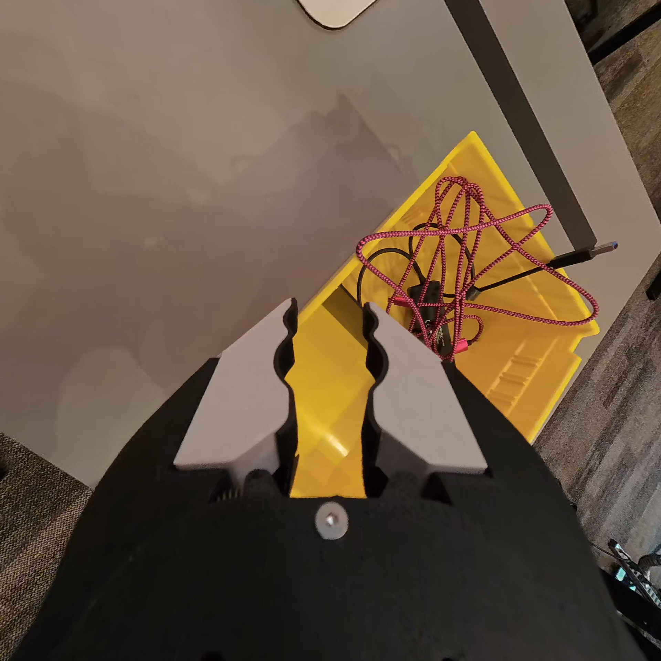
Quick check: how far is the yellow bin at pixel (518, 375) from the spot at (346, 239) (centimeters)? Roughly is fine.
Close to 22 centimetres.
Calculate the distance from the dark strip at pixel (518, 125) to the black hub at pixel (432, 293). In centimeters, please. Roughly is fine.
Straight line: 27 centimetres.
In terms of distance from the camera, by what margin does the dark strip at pixel (518, 125) exceed the yellow bin at pixel (518, 375) (centimeters)? Roughly is fine.
Around 7 centimetres deeper.
I need to know if the black hub at pixel (432, 293) is closer than 60 centimetres to the camera.
yes
Find the depth of the spot at (45, 338). In centimeters, please. Roughly is fine.
Approximately 20 centimetres.
How far back from the lens is the spot at (210, 149) (centimeters)? Roughly is fine.
Close to 23 centimetres.
